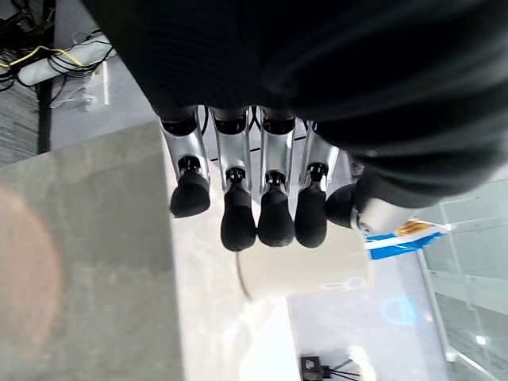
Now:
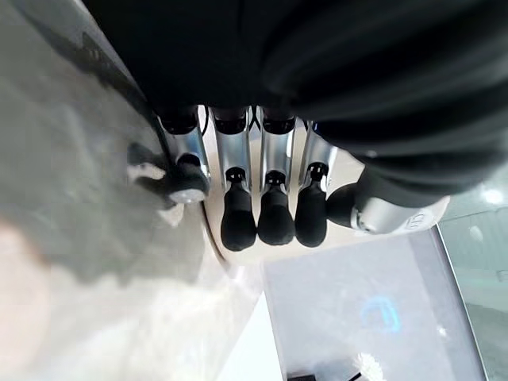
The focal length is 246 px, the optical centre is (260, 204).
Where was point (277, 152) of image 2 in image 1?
moved
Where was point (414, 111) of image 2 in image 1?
on the gripper
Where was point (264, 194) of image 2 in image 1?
on the gripper
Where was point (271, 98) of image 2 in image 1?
on the gripper
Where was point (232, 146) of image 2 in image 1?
moved
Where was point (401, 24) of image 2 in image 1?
on the gripper
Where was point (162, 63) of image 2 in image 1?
on the gripper
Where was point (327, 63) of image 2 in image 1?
on the gripper
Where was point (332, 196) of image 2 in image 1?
on the gripper
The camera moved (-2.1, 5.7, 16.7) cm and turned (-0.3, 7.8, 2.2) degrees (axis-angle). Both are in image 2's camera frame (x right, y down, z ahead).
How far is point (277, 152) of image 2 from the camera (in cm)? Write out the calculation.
Match in image 1: it moved, so can't triangulate
Depth ≈ 13.1 cm
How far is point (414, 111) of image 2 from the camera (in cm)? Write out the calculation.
Match in image 1: it moves with the camera, so can't triangulate
Depth ≈ 5.5 cm
